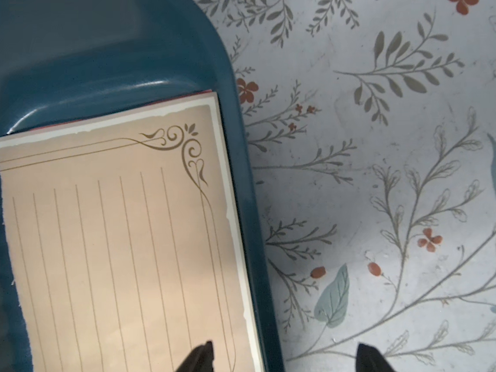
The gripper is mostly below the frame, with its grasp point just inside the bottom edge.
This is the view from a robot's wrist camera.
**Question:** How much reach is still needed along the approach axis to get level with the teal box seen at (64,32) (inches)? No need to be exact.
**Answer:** 3 in

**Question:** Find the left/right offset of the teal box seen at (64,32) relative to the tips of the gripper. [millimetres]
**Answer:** Left by 101 mm

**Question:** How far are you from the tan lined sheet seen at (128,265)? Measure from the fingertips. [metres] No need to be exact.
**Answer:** 0.11 m

